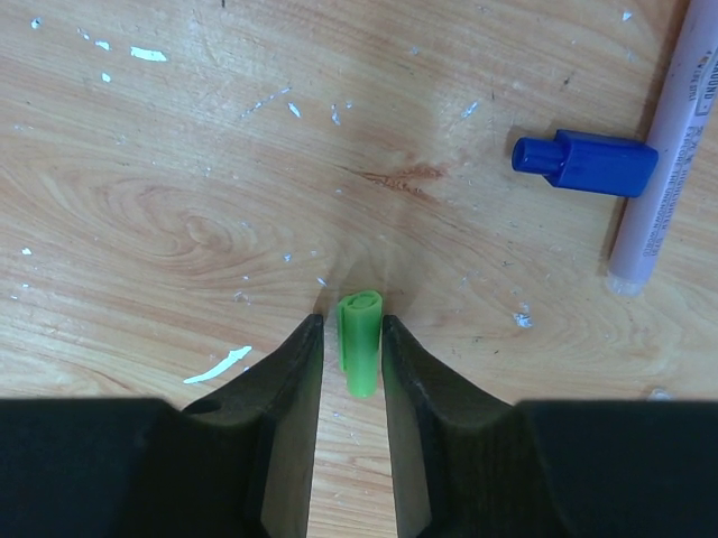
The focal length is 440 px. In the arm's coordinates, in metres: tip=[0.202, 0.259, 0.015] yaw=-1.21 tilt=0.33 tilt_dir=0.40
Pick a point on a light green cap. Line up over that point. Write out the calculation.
Light green cap: at (361, 342)
Where the gripper would land: (336, 323)
Gap right in the image ≈ 0.008 m
Gap up in the image ≈ -0.004 m
Image right, in the arm's axes = (cos(yaw), sin(yaw)) = (cos(-1.21), sin(-1.21)) = (0.353, -0.936)
Image up, in the arm's axes = (-sin(yaw), cos(yaw)) = (0.936, 0.353)
Move = gap right · image right + gap up · image up = 0.008 · (0.353, -0.936) + (-0.004) · (0.936, 0.353) = (-0.001, -0.009) m
New position = tip + move = (0.202, 0.259) + (-0.001, -0.009) = (0.201, 0.250) m
Length of the move = √((-0.001)² + (-0.009)²) = 0.009 m
Lined up before the move (within 0.02 m)? 0.009 < 0.02, so yes
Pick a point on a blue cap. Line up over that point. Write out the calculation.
Blue cap: at (586, 164)
Where the gripper would land: (336, 323)
Gap right in the image ≈ 0.064 m
Gap up in the image ≈ 0.059 m
Image right, in the arm's axes = (cos(yaw), sin(yaw)) = (cos(-1.21), sin(-1.21)) = (0.353, -0.936)
Image up, in the arm's axes = (-sin(yaw), cos(yaw)) = (0.936, 0.353)
Move = gap right · image right + gap up · image up = 0.064 · (0.353, -0.936) + 0.059 · (0.936, 0.353) = (0.078, -0.039) m
New position = tip + move = (0.202, 0.259) + (0.078, -0.039) = (0.280, 0.220) m
Length of the move = √(0.078² + (-0.039)²) = 0.087 m
Lined up before the move (within 0.02 m)? 0.087 ≥ 0.02, so no
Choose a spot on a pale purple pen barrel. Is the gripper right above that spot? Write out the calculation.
Pale purple pen barrel: at (668, 146)
Where the gripper would land: (336, 323)
Gap right in the image ≈ 0.085 m
Gap up in the image ≈ 0.063 m
Image right, in the arm's axes = (cos(yaw), sin(yaw)) = (cos(-1.21), sin(-1.21)) = (0.353, -0.936)
Image up, in the arm's axes = (-sin(yaw), cos(yaw)) = (0.936, 0.353)
Move = gap right · image right + gap up · image up = 0.085 · (0.353, -0.936) + 0.063 · (0.936, 0.353) = (0.089, -0.057) m
New position = tip + move = (0.202, 0.259) + (0.089, -0.057) = (0.291, 0.202) m
Length of the move = √(0.089² + (-0.057)²) = 0.106 m
Lined up (within 0.02 m)? 0.106 ≥ 0.02, so no
